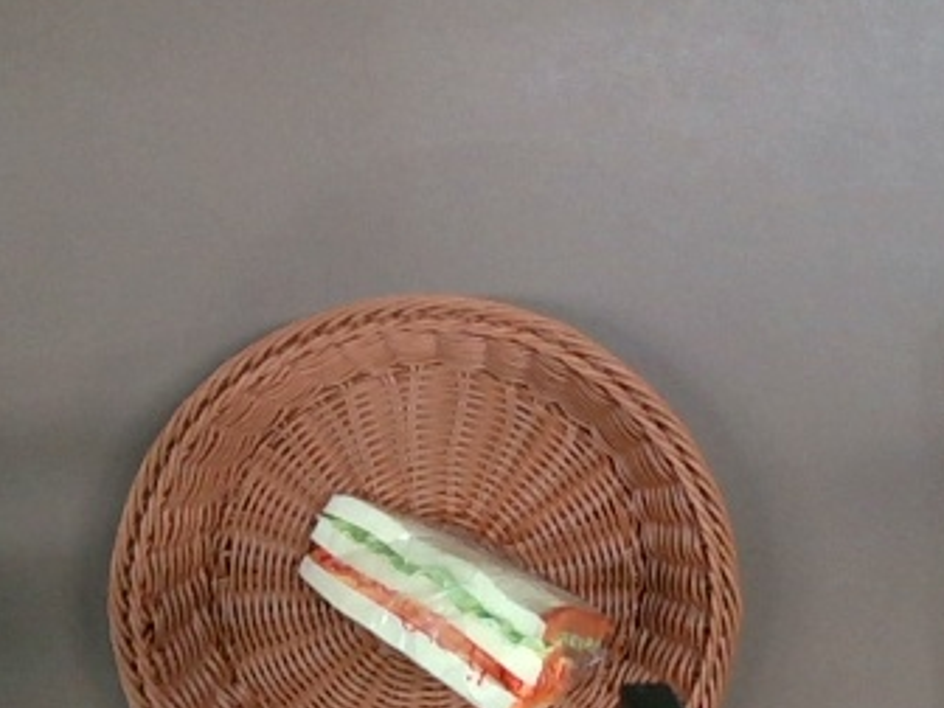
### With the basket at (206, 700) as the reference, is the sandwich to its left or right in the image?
Right

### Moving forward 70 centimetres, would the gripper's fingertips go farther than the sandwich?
Yes

